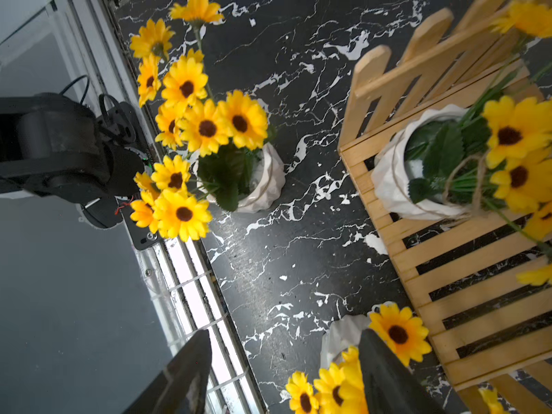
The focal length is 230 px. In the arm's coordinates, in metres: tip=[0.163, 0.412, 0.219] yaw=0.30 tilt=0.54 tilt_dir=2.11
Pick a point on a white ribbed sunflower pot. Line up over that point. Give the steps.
White ribbed sunflower pot: pixel (390, 178)
Going straight down, the gripper lands at: (309, 262)
Error right in the image ≈ 0.075 m
Error up in the image ≈ 0.084 m
Image right, in the arm's axes = (cos(yaw), sin(yaw)) = (cos(0.30), sin(0.30)) = (0.955, 0.296)
Image up, in the arm's axes = (-sin(yaw), cos(yaw)) = (-0.296, 0.955)
Move = error right × image right + error up × image up = 0.075 × (0.955, 0.296) + 0.084 × (-0.296, 0.955) = (0.047, 0.102) m
Target = tip + move = (0.163, 0.412) + (0.047, 0.102) = (0.210, 0.514) m
Length of the move = √(0.047² + 0.102²) = 0.112 m
Lined up before moving (within 0.02 m)? 0.112 ≥ 0.02, so no
